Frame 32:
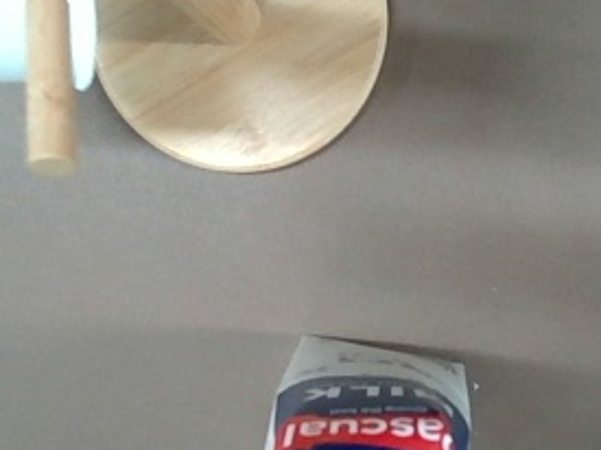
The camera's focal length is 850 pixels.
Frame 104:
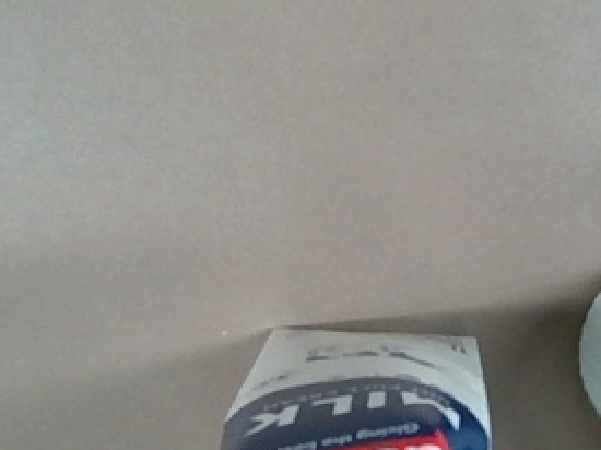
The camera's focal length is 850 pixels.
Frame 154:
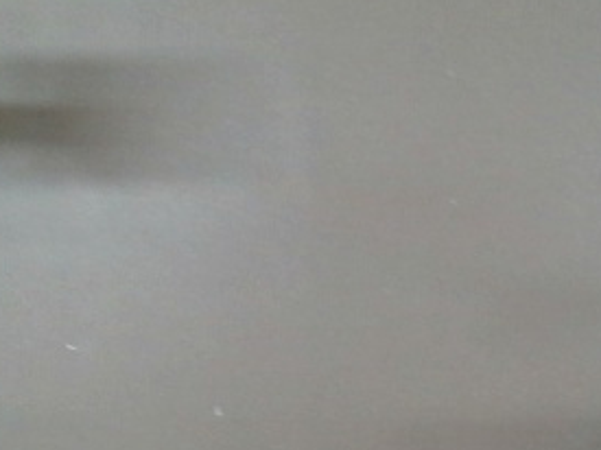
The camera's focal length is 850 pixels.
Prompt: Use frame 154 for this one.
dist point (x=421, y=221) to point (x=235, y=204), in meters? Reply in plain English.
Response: Around 0.117 meters, point to point.

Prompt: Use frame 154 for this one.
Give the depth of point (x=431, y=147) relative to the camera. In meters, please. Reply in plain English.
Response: Close to 0.535 meters.

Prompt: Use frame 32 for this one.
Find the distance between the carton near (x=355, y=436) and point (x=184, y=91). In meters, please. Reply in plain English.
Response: It's about 0.205 meters.

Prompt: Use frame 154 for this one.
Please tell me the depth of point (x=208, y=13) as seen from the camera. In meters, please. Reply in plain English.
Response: Roughly 0.549 meters.

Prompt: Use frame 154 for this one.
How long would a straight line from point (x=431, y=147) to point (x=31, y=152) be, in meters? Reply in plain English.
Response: Around 0.251 meters, point to point.

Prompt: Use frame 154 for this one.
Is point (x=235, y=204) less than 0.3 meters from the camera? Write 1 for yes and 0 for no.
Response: 0

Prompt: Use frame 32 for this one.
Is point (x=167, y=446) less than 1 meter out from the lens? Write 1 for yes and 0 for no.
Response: 1

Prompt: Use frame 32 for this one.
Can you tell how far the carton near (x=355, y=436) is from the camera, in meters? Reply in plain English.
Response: Estimated at 0.211 meters.

